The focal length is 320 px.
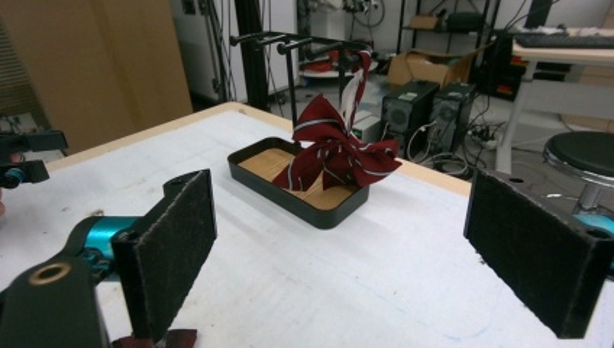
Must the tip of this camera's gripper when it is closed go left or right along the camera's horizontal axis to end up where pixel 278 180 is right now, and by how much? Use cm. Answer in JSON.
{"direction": "left", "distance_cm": 4.1}

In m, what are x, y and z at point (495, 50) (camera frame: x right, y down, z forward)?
(1.444, -0.942, 2.385)

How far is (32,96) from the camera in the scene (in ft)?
6.232

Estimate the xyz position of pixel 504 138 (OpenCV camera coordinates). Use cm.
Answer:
(105.0, -18.6, 166.1)

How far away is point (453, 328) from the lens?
0.260 meters

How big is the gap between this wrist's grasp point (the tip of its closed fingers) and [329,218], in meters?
0.249

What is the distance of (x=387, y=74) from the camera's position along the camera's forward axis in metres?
2.810

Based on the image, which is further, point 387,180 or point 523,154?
point 523,154

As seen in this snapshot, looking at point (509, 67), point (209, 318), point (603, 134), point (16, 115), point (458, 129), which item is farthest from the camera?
point (509, 67)

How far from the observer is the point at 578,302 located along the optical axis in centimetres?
6.4

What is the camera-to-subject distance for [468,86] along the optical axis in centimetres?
175.9

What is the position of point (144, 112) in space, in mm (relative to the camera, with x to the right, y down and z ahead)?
(-958, -359, 1845)

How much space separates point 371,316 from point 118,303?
233 mm

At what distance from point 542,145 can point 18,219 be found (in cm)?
229.4

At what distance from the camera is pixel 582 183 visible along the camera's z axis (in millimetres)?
1514

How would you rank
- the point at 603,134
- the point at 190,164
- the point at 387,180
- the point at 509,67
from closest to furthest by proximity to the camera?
the point at 387,180 → the point at 190,164 → the point at 603,134 → the point at 509,67

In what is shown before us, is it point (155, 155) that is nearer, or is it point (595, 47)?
point (155, 155)

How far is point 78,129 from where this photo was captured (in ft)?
5.487

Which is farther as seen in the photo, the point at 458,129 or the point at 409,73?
the point at 409,73

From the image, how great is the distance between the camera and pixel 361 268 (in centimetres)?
31.7

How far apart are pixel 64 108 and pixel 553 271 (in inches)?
80.14

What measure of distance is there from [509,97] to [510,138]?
1069 mm

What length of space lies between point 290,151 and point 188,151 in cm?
18.4

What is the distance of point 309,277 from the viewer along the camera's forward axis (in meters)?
0.310

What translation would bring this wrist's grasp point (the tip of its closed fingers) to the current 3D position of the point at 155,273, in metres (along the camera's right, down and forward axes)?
(-0.041, 0.015, -0.045)

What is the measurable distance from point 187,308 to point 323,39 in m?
0.314

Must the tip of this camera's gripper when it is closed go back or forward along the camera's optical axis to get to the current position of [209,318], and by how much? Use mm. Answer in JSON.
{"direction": "forward", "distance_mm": 164}
